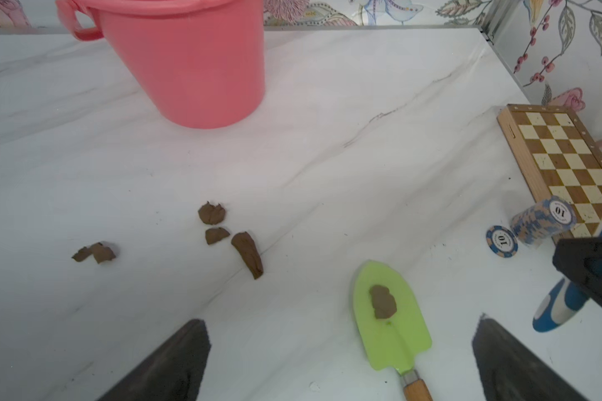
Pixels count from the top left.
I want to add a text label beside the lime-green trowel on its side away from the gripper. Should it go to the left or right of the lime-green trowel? right
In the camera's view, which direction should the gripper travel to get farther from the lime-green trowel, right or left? left
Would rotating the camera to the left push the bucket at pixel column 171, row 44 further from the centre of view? no
